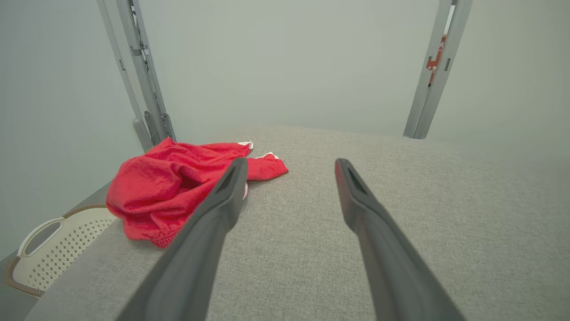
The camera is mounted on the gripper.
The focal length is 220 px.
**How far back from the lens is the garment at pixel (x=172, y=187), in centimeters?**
~24.6 centimeters

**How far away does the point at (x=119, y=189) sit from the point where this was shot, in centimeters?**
~24.0 centimeters

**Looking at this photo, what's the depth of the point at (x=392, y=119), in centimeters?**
~73.2 centimeters

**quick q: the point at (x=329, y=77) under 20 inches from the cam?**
No

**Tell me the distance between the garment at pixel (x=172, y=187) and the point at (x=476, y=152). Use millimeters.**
~518 millimeters

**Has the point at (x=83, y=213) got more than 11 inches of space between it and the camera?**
Yes

